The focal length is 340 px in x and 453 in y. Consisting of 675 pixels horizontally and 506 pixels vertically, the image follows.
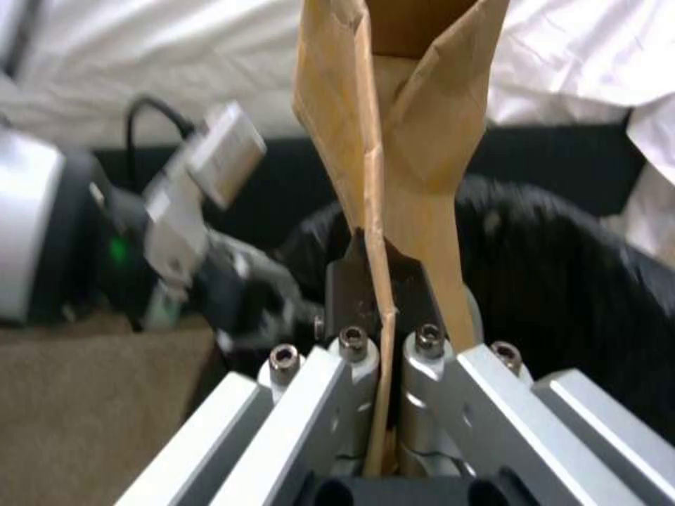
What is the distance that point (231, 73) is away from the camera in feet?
1.60

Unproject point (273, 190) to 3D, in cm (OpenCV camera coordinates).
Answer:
(-12.0, -8.7, 62.7)

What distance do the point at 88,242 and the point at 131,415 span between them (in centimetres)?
56.5

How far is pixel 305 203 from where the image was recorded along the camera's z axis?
643 mm

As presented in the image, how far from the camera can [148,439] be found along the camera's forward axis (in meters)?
0.59

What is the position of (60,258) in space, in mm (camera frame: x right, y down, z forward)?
(-129, 2, 157)

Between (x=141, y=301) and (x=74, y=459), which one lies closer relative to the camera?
(x=141, y=301)

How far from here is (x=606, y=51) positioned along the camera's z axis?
485 millimetres

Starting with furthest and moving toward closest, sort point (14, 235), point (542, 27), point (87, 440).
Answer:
point (87, 440), point (542, 27), point (14, 235)

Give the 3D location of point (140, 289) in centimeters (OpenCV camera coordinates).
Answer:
(-10.5, 1.4, 18.1)

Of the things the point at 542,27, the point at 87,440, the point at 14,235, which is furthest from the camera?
the point at 87,440

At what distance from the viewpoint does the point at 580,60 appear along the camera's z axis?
0.49m

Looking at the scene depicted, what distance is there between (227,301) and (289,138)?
403mm

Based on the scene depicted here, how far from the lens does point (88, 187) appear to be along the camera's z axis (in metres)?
0.16

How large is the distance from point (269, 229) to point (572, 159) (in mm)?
562

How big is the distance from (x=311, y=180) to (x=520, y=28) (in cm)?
36.3

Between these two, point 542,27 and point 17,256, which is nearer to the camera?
point 17,256

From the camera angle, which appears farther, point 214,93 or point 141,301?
point 214,93

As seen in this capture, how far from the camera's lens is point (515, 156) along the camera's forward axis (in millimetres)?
596

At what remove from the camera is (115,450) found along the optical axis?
0.58 meters

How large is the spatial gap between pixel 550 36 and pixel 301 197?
16.80 inches

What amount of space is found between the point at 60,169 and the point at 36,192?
1.2cm

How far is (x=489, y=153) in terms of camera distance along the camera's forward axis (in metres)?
0.59
